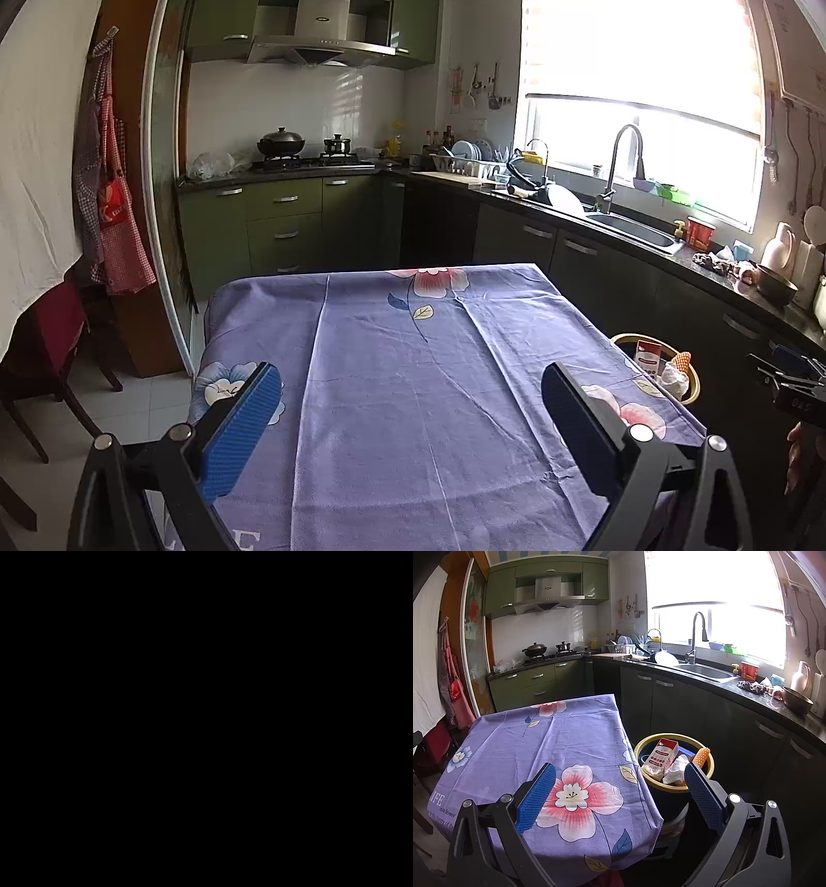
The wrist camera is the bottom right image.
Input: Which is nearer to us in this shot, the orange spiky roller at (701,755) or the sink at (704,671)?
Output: orange spiky roller
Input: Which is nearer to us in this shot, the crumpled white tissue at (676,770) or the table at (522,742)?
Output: crumpled white tissue
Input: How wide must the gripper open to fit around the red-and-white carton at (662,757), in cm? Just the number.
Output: 6.0
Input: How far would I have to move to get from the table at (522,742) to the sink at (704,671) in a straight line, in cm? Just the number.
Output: 110.8
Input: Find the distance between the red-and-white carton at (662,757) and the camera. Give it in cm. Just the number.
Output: 38.2
